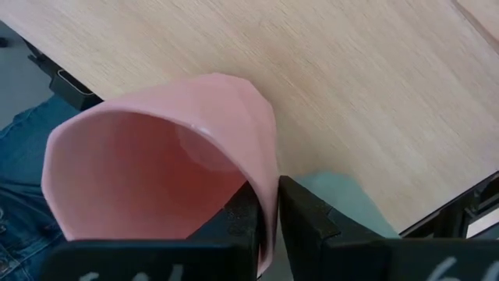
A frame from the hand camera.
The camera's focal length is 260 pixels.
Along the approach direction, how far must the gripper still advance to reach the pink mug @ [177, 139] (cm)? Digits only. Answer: 5.8
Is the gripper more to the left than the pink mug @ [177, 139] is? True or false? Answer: false
